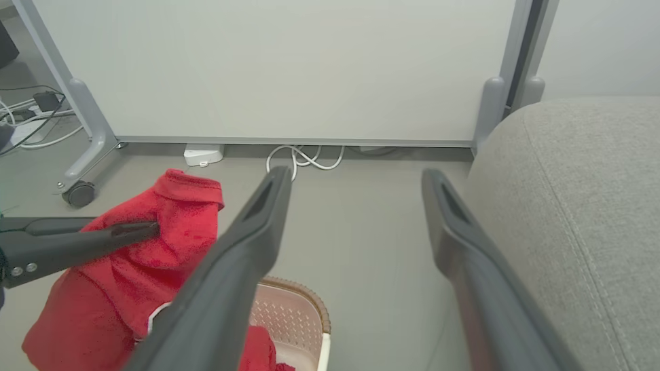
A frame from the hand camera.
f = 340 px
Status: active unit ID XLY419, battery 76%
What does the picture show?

A gripper holds red fabric over a light-coloured basket on a grey floor, with a white panel on a wheeled stand behind and a grey upholstered piece on the right.

Who is nearer to the camera, the pale panel at 268,21 or the castor at 79,194? Reply in plain English.

The pale panel is the nearer one.

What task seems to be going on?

Moving red cloth into or out of a container

Of the spot at pixel 147,108 and the spot at pixel 456,217, which sits deeper in the scene? Reply in plain English.

That would be the spot at pixel 147,108.

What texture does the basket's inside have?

It is dotted with a regular pattern of small marks or holes.

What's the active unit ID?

XLY419

